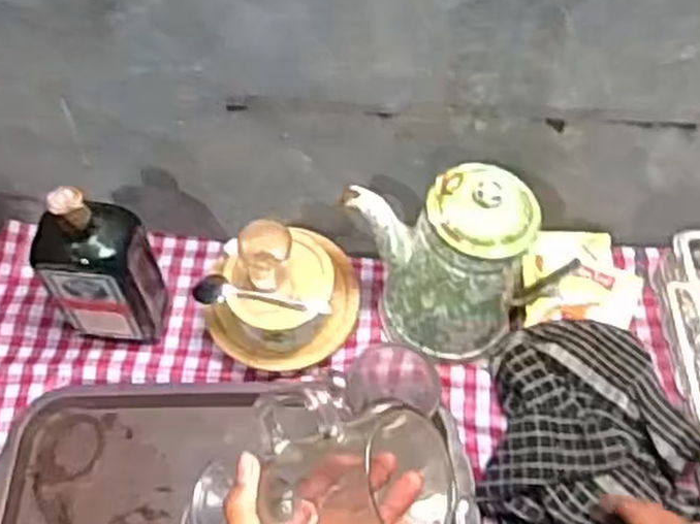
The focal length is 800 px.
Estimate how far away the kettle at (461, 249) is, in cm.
75.2
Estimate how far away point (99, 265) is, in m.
0.709
